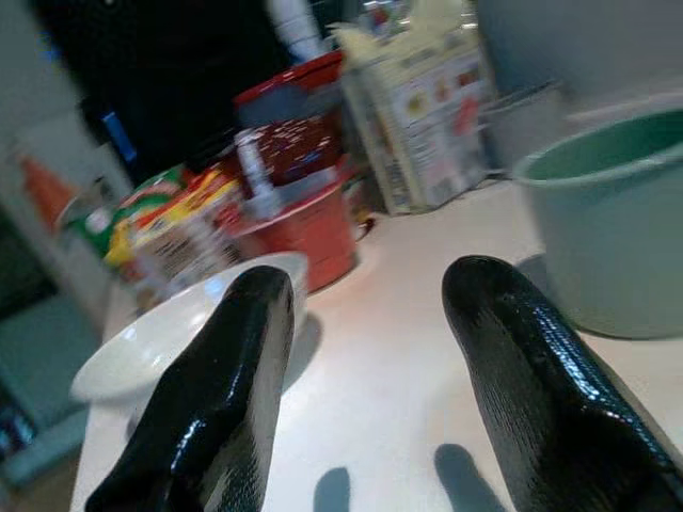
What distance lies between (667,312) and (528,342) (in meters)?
0.155

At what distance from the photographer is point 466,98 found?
0.490 m

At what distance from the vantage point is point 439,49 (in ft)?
1.523

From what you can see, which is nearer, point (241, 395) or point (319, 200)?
point (241, 395)

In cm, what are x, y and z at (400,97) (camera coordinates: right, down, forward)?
(6.5, -16.5, 45.9)

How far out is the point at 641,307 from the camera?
18.2cm

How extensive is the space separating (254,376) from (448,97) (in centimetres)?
47.7

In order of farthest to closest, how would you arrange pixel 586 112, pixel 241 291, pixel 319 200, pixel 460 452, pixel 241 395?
1. pixel 586 112
2. pixel 319 200
3. pixel 460 452
4. pixel 241 291
5. pixel 241 395

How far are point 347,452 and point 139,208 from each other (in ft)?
1.402

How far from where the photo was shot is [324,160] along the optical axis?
1.633 ft

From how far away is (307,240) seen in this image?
409mm

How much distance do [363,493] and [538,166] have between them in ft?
0.604

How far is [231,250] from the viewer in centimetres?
47.6

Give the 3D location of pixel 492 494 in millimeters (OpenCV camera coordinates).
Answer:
(56, 89, 156)

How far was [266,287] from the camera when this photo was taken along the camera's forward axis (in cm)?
8.8

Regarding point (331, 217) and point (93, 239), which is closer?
point (331, 217)

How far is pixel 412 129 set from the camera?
1.538ft
